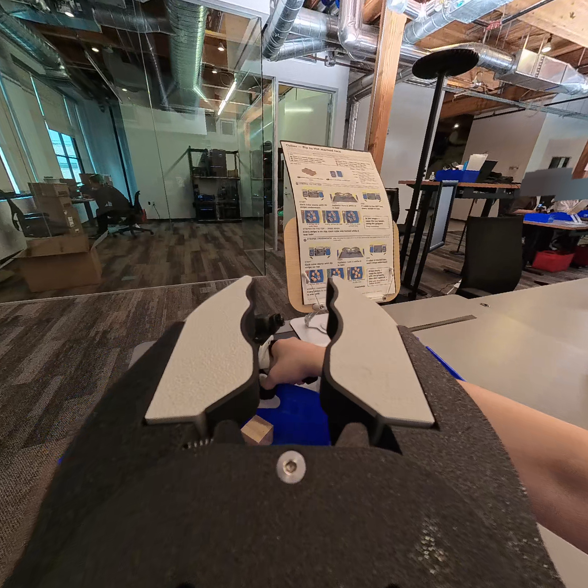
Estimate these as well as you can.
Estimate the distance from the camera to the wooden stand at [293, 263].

Roughly 59.6 centimetres

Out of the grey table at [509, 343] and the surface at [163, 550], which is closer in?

The surface at [163, 550]

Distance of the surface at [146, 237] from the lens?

Roughly 494.5 centimetres

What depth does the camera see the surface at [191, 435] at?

Roughly 6.1 centimetres

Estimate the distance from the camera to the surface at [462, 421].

Roughly 6.2 centimetres

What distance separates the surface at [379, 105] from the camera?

Roughly 276.7 centimetres

